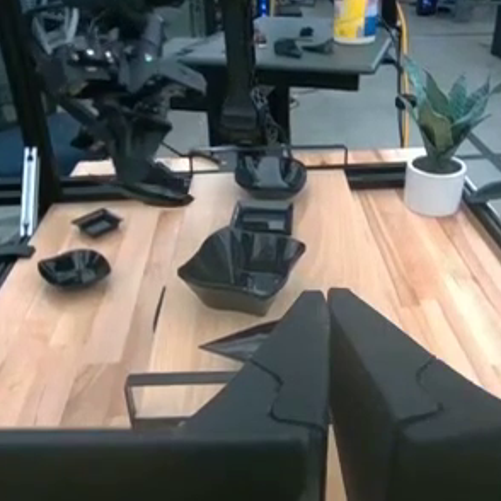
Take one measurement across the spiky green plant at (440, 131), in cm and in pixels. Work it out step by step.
Real size ≈ 13.9 cm
Edges: (431, 171), (451, 86)
Apparent size = sqrt((451 - 431)^2 + (171 - 86)^2) = 87 px
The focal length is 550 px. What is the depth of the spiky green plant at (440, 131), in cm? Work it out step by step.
Distance = focal length * real size / apparent size = 550 * 13.9 / 87 = 87.9 cm
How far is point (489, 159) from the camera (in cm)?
319.9
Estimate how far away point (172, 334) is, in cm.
44.3
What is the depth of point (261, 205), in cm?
59.9
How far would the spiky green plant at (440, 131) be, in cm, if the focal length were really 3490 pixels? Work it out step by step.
Distance = focal length * real size / apparent size = 3490 * 13.9 / 87 = 557.6 cm
